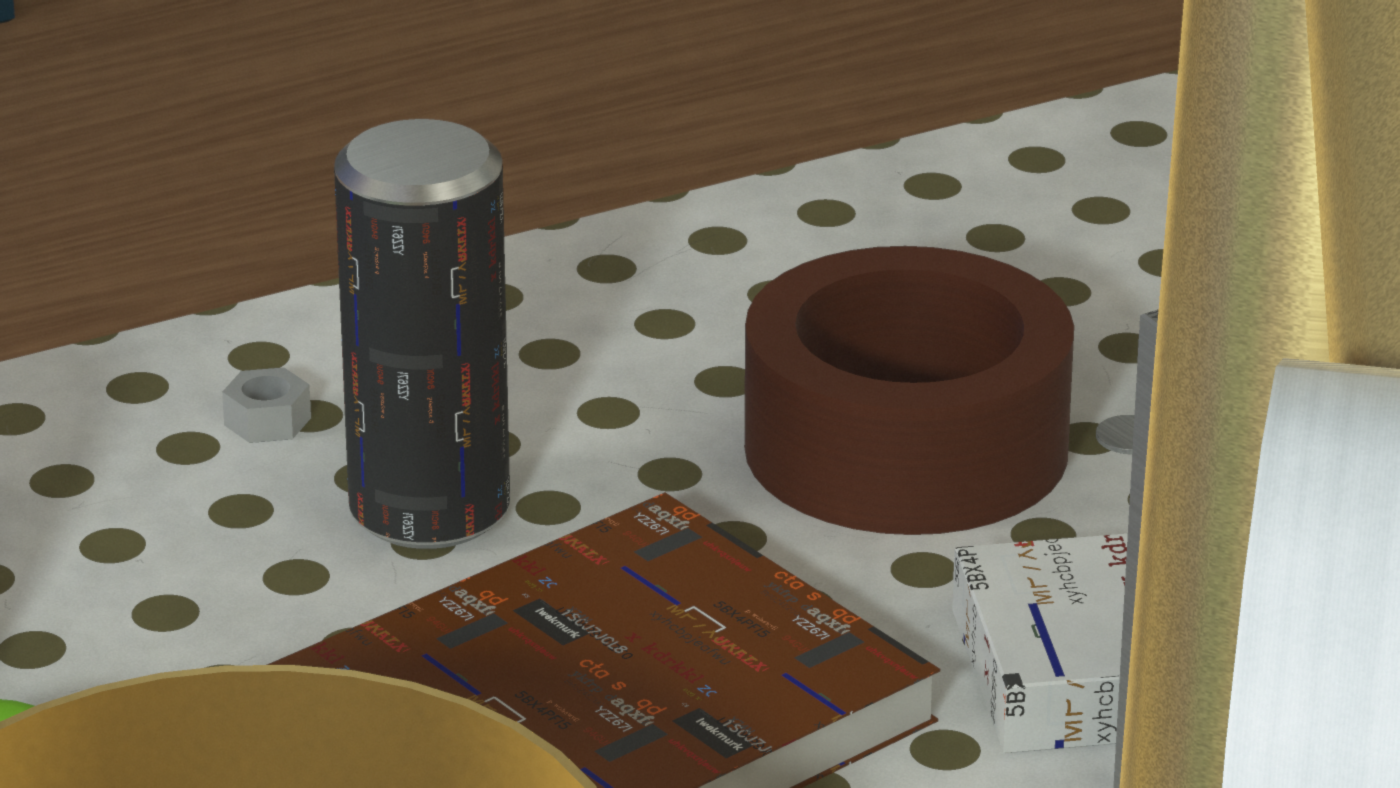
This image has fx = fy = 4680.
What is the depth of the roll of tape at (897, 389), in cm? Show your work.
True size ≈ 10.7 cm
Edges: (745, 388), (1070, 392)
Apparent size = √((1070 − 745)² + (392 − 388)²) = 325 px
Distance = focal length × true size / apparent size = 4680 × 10.7 / 325 = 154.1 cm
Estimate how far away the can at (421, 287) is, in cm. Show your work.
True size ≈ 14.0 cm
Edges: (417, 119), (428, 548)
Apparent size = √((428 − 417)² + (548 − 119)²) = 429 px
Distance = focal length × true size / apparent size = 4680 × 14.0 / 429 = 152.7 cm
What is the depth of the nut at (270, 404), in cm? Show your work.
True size ≈ 2.9 cm
Edges: (223, 408), (309, 401)
Apparent size = √((309 − 223)² + (408 − 401)²) = 86 px
Distance = focal length × true size / apparent size = 4680 × 2.9 / 86 = 157.8 cm
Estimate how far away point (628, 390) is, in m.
1.612
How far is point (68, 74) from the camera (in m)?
3.508
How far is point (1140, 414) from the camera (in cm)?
133.3
